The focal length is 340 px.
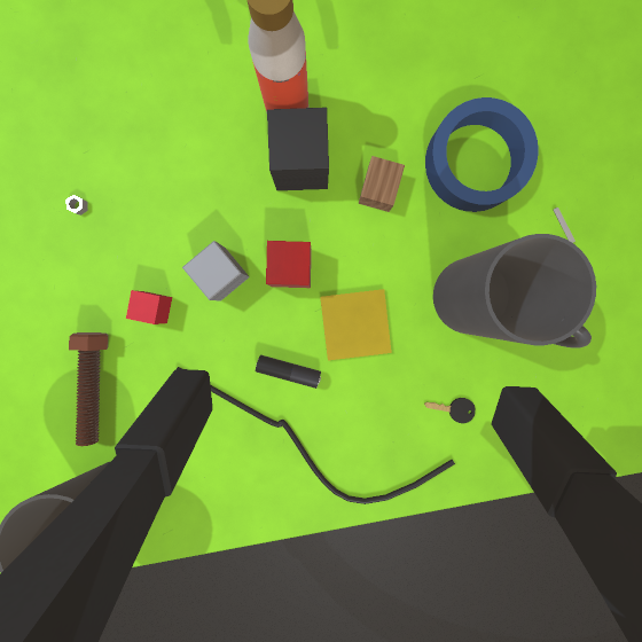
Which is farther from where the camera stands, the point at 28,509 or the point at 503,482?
the point at 503,482

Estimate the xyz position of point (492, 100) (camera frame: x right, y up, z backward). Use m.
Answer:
(0.164, 0.212, -0.324)

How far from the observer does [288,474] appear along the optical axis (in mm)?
360

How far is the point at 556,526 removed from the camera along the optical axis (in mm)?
1290

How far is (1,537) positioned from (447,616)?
159.5cm

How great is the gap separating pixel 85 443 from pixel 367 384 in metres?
0.29

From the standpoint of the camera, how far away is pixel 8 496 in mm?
360

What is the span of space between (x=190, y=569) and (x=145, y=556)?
3.939 feet

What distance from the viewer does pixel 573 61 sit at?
347 mm

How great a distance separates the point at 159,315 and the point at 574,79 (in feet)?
1.59

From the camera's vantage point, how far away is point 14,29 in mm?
344

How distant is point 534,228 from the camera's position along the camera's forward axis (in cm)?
35.2

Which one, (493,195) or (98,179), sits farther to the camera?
(98,179)

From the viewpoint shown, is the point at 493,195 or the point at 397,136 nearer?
the point at 493,195

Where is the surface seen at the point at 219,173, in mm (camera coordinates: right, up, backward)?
(-105, 152, -349)

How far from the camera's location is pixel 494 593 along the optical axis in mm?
1299

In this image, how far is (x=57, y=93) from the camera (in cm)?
34.6
